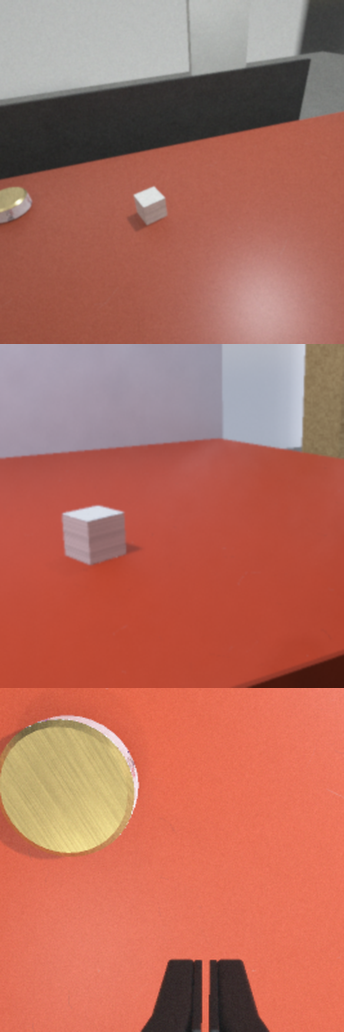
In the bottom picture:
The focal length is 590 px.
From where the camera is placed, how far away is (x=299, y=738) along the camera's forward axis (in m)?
0.392

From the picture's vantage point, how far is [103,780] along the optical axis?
370 millimetres

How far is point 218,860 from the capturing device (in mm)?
420

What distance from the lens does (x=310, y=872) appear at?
42.0cm

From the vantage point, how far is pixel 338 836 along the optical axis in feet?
1.350

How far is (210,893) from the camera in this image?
1.403 ft
